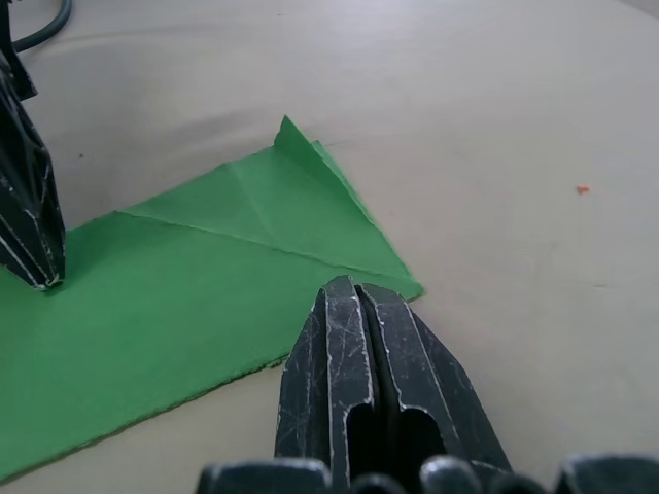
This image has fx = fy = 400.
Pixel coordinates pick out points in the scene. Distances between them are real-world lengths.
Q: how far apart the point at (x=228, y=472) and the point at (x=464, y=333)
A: 7.6cm
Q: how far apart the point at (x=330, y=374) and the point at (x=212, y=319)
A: 5.8cm
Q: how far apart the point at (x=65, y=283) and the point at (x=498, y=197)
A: 14.3cm
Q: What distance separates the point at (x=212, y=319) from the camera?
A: 11.1cm
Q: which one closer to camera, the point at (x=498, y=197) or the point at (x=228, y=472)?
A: the point at (x=228, y=472)
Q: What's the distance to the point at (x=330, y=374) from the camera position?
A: 6.2cm
